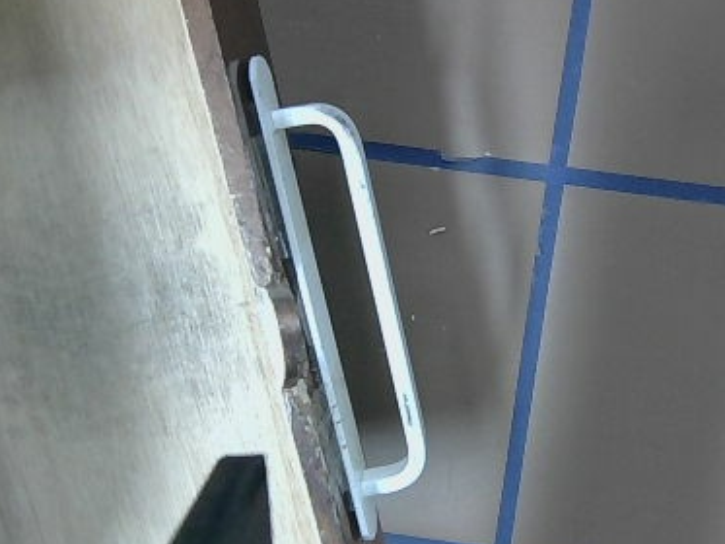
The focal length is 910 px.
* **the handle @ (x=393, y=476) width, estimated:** 36 mm
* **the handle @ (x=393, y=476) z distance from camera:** 378 mm
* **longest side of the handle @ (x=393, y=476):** 162 mm
